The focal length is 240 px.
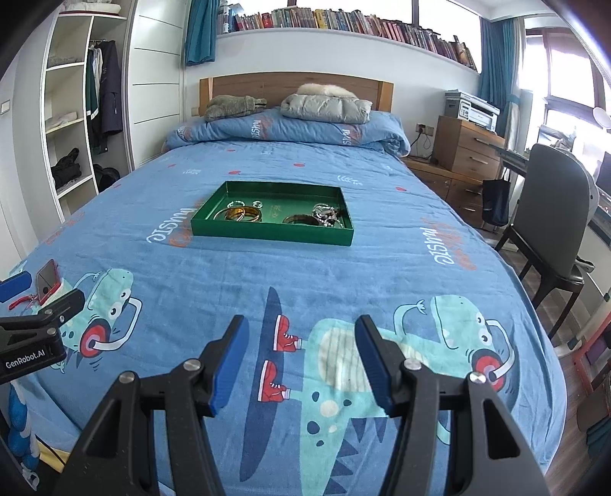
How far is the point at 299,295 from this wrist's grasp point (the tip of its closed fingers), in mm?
187

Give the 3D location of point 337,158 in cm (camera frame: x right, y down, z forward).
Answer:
(15.8, -44.7, 99.5)

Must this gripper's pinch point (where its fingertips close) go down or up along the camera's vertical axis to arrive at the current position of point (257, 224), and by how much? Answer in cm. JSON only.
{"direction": "up", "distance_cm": 9.4}

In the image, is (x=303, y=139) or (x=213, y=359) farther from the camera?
(x=303, y=139)

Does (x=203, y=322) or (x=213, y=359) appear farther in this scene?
(x=203, y=322)

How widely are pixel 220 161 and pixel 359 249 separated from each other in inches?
29.02

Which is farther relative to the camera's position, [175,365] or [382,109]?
[382,109]

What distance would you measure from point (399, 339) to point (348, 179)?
618 mm

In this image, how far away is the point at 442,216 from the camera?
0.584 meters

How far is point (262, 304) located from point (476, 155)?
188.4 cm

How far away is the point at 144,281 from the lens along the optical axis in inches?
12.46

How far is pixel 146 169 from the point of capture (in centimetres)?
87.8

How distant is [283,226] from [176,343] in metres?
0.255

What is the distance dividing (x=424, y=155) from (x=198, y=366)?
215.3 cm

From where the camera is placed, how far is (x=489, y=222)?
1284mm

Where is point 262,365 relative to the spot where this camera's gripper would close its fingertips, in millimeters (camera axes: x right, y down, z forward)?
(-44, 82, 104)

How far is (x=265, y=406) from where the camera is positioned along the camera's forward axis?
19.7cm

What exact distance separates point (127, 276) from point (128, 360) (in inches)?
6.53

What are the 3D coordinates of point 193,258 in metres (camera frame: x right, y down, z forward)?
(-0.184, 0.002, 0.366)

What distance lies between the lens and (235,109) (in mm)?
1223

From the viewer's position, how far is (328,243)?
41.9 cm

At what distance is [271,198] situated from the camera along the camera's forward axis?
1.851 ft

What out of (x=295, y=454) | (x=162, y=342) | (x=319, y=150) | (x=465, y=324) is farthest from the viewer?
(x=319, y=150)

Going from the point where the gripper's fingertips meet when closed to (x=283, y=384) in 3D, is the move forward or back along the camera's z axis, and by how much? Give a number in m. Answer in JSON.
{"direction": "forward", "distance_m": 0.089}

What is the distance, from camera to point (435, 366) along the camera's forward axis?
231 mm

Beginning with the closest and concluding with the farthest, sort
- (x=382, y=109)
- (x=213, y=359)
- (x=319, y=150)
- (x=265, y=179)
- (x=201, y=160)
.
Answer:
(x=213, y=359)
(x=265, y=179)
(x=201, y=160)
(x=319, y=150)
(x=382, y=109)

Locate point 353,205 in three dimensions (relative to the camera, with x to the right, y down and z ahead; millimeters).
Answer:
(130, -130, 574)
